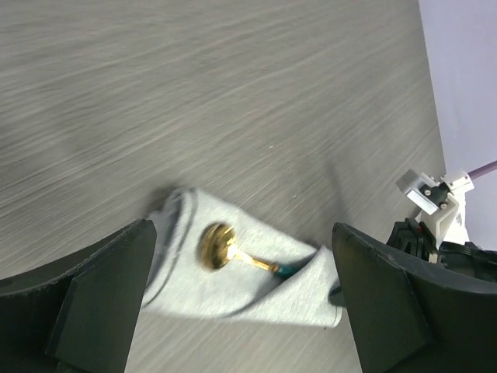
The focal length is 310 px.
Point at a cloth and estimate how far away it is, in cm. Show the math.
Position in the image: (241, 291)
Edges: (241, 319), (248, 215)
Span in the image = √((248 - 241)² + (319 - 215)²) = 104 px
True span ≈ 9.3 cm
Depth = focal length · true span / span in the image = 310 · 9.3 / 104 = 27.7 cm
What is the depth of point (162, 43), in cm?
24.3
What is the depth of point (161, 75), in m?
0.24
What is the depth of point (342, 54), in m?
0.39
